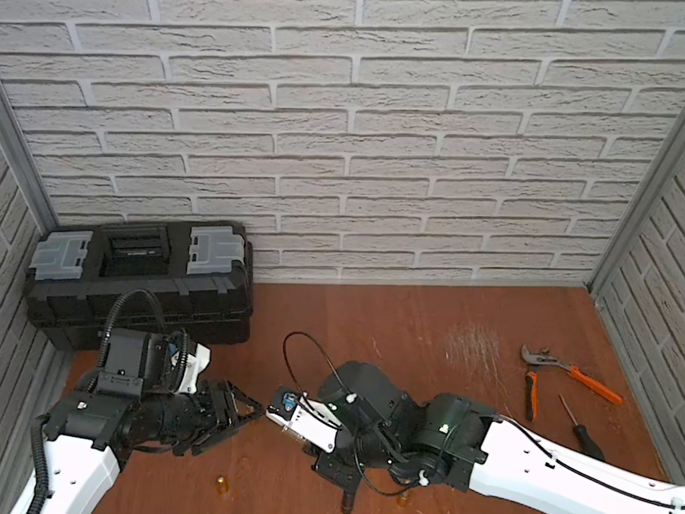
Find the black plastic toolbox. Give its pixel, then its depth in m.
(109, 283), 0.990 m
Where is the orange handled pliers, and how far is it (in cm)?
(541, 359), 108.7 cm
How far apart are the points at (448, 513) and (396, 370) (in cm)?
30.3
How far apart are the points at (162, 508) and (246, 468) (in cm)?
15.1
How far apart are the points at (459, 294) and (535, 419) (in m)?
0.344
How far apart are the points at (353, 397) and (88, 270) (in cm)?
67.5
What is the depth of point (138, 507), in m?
0.907
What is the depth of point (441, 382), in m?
1.075
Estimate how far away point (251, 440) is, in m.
0.984
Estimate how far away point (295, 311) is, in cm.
119.9
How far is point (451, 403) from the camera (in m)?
0.545
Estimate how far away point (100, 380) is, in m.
0.590
